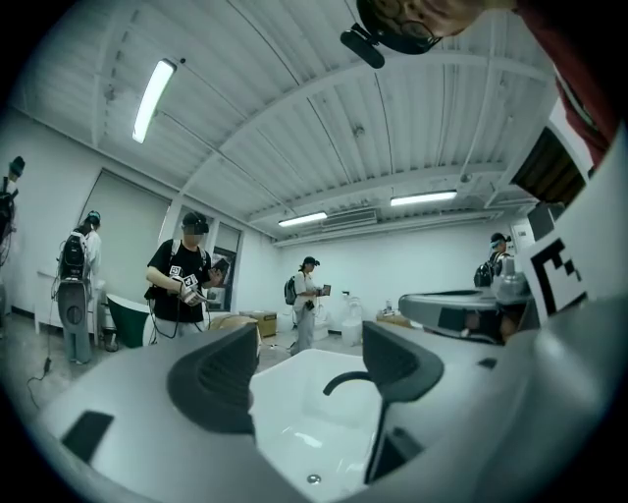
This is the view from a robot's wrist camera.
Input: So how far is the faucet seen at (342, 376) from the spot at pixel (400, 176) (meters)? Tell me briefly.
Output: Estimated: 2.6 m.
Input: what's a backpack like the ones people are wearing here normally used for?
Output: Carrying gear on your back
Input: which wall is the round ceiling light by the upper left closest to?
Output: The ceiling light at the upper left is a long straight tube, not round.
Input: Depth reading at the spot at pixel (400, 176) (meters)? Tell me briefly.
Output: Depth: 2.0 m.
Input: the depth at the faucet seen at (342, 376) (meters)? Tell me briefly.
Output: Close to 0.3 m.
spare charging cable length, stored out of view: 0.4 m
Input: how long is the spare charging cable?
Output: 0.4 m
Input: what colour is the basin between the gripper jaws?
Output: The basin is white.
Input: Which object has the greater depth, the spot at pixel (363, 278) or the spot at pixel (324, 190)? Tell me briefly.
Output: Probably the spot at pixel (363, 278).
